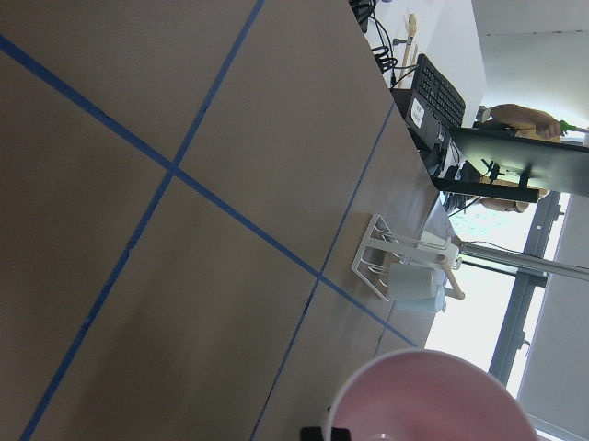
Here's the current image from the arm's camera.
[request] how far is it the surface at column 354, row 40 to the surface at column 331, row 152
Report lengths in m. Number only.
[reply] 0.192
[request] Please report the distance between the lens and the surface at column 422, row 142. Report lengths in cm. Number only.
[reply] 116.2
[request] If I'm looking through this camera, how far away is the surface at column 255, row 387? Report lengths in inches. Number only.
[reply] 27.8
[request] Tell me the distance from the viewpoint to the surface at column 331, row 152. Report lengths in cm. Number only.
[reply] 74.3
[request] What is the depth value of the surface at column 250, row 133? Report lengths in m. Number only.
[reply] 0.579
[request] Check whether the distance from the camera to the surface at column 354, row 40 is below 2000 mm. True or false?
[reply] True.
